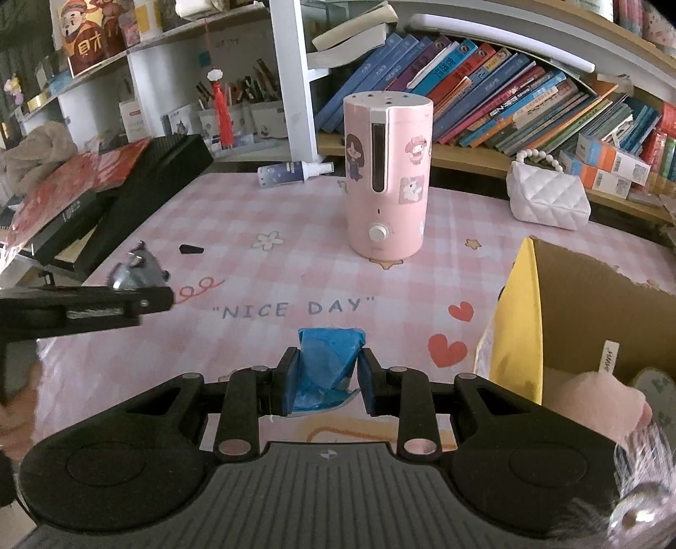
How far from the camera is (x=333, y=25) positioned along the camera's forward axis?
0.513 meters

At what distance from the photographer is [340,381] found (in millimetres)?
126

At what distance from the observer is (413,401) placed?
0.075 meters

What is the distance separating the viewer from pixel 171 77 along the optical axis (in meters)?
0.606

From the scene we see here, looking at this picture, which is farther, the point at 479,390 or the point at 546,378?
the point at 546,378

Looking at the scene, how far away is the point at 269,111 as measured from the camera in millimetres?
599

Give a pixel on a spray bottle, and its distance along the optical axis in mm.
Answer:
(292, 172), 463 mm

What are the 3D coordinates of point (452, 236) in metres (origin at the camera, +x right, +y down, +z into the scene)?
(0.150, -0.053, 0.355)

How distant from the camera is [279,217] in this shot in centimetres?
41.2

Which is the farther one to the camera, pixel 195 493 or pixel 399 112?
pixel 399 112

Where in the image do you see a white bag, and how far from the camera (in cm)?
[548,198], 33.3 cm

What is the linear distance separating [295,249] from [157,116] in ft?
1.907

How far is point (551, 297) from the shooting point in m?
0.169

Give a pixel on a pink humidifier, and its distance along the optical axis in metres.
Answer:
(386,181), 0.262 metres

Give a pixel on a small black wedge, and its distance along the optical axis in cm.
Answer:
(191, 249), 36.9 cm

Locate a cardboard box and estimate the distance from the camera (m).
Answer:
(592,320), 0.161 m

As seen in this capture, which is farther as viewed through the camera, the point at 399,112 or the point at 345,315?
the point at 345,315

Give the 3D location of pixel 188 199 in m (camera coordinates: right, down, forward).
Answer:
(-0.233, -0.137, 0.484)

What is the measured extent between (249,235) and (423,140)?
23.8 centimetres

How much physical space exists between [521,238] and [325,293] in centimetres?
26.2

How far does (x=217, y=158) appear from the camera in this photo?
59.6 centimetres

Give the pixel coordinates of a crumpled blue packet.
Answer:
(325, 363)

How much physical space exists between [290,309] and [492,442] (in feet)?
0.818
